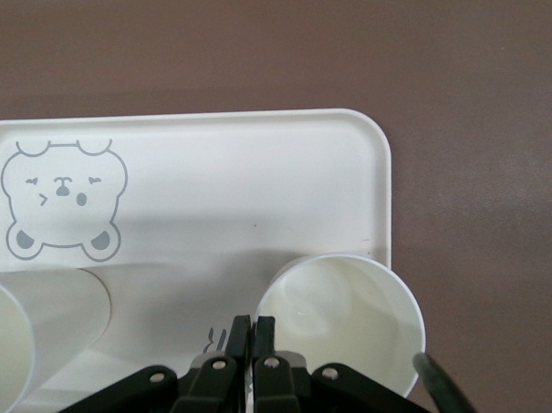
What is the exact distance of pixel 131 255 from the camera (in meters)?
0.257

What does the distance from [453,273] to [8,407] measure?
26.6 centimetres

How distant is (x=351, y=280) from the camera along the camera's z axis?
0.217 m

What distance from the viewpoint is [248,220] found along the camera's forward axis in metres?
0.246

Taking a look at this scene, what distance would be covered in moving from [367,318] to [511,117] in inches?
6.35

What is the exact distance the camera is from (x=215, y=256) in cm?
24.9

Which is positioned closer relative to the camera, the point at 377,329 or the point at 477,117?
the point at 377,329

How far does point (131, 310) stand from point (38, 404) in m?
0.104

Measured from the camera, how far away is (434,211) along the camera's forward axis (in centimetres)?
23.3

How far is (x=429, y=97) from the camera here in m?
0.235

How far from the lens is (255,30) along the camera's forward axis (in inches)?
9.86

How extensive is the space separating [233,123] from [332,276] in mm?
125

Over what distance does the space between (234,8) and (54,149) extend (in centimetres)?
17.0

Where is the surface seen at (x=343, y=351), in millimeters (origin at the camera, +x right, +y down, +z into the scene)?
(39, 85, 205)

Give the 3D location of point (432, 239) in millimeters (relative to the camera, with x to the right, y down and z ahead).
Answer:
(104, 22, 233)

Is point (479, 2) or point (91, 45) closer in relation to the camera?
point (479, 2)

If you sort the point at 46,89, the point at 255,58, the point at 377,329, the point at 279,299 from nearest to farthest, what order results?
the point at 377,329
the point at 279,299
the point at 255,58
the point at 46,89

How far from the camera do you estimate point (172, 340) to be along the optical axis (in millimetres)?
252

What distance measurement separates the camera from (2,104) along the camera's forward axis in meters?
0.274

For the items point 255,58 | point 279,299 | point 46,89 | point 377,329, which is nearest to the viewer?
point 377,329

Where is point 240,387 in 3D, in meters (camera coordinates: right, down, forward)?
(-0.013, 0.066, 0.128)

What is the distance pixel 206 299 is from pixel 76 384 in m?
0.121
